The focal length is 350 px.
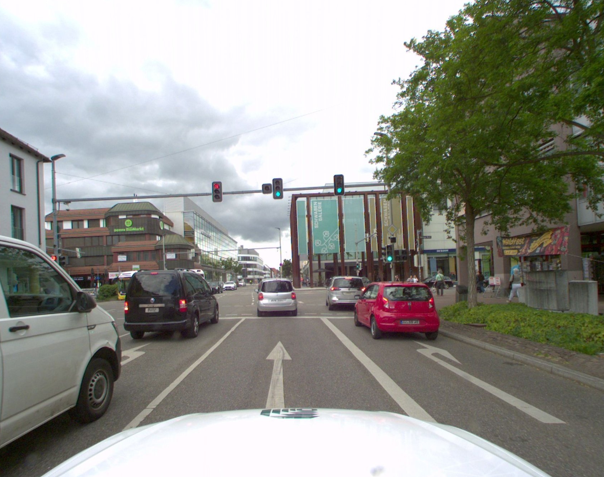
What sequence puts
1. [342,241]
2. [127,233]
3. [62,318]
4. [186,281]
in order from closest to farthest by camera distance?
[62,318] < [186,281] < [342,241] < [127,233]

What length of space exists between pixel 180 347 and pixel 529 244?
9366 mm

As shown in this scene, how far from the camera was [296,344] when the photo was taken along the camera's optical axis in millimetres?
7888

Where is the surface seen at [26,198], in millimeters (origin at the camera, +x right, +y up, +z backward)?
(-17900, 2579, -22004)

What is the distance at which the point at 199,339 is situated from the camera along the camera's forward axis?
8.52m

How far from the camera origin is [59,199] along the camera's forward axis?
1751 centimetres

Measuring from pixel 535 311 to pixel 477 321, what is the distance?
1614 mm

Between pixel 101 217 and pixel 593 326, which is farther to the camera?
pixel 101 217

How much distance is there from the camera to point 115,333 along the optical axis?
4.05 m

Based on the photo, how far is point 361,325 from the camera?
1124 cm

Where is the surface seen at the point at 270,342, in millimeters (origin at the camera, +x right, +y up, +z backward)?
(-763, -2465, -8072)

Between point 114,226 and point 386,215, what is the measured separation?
4609cm

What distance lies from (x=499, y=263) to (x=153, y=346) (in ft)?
63.7

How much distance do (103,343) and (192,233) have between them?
2946 inches

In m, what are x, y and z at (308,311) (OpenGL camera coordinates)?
(0.28, -3.41, -16.17)

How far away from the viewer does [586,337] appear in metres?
6.40

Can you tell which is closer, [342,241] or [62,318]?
[62,318]

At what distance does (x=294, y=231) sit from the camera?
47.9 meters

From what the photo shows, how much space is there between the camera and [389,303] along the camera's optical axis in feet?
28.2

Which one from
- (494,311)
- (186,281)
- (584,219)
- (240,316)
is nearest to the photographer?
(186,281)

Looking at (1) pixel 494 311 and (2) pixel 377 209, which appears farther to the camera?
(2) pixel 377 209

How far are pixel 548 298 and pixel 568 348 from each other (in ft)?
13.7

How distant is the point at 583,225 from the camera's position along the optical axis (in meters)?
16.0
